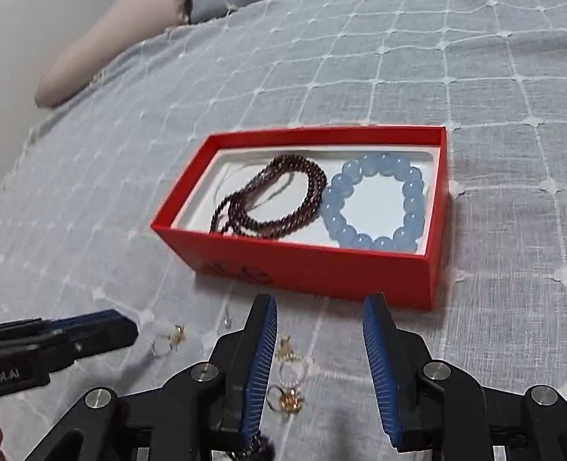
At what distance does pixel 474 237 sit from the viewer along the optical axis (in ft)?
0.653

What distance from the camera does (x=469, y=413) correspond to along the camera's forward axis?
2.38 inches

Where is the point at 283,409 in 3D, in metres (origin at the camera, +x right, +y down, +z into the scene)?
(-0.002, 0.100, 0.186)

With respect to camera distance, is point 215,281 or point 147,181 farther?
point 147,181

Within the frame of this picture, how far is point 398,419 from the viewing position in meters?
0.067

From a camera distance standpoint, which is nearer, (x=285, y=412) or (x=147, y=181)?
(x=285, y=412)

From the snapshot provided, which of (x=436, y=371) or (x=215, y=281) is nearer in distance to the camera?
(x=436, y=371)

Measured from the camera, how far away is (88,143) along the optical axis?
557mm

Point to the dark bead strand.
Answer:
(273, 198)

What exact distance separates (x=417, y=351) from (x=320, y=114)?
28.3 centimetres

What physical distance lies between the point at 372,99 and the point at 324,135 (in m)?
0.119

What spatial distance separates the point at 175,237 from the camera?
22.8cm

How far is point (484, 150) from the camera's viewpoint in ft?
0.766

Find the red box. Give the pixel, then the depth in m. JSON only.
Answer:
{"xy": [320, 262], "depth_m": 0.183}

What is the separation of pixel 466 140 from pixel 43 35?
1857mm

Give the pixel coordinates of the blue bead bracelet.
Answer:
(375,204)

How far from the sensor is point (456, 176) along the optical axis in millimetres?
231

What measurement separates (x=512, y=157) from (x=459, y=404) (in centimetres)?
21.8

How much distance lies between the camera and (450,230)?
0.209m

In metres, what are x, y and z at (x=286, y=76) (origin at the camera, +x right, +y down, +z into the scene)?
(0.000, -0.185, 0.408)
